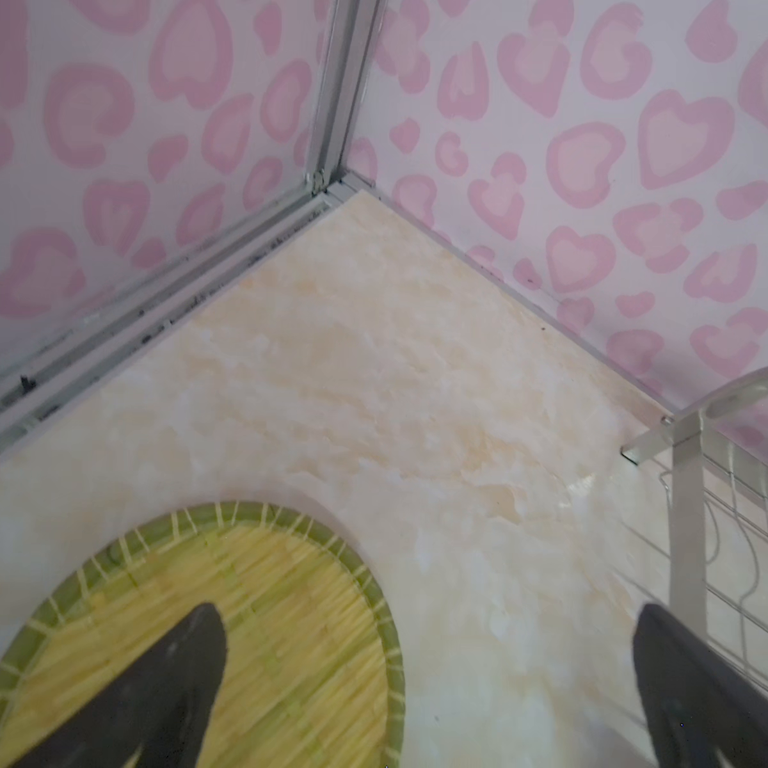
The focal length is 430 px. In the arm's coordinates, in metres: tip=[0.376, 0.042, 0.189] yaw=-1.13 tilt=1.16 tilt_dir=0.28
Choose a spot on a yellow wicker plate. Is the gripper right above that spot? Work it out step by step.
Yellow wicker plate: pixel (310, 705)
Going straight down, the gripper lands at: (297, 699)
Error right in the image ≈ 0.008 m
Error up in the image ≈ -0.003 m
Image right, in the arm's axes = (cos(yaw), sin(yaw)) = (cos(-1.13), sin(-1.13)) = (0.427, -0.904)
Image up, in the arm's axes = (-sin(yaw), cos(yaw)) = (0.904, 0.427)
Move = error right × image right + error up × image up = 0.008 × (0.427, -0.904) + (-0.003) × (0.904, 0.427) = (0.001, -0.009) m
New position = tip + move = (0.376, 0.042) + (0.001, -0.009) = (0.377, 0.033) m
Length of the move = √(0.001² + (-0.009)²) = 0.009 m
Lined up (within 0.02 m)? 0.009 < 0.02, so yes
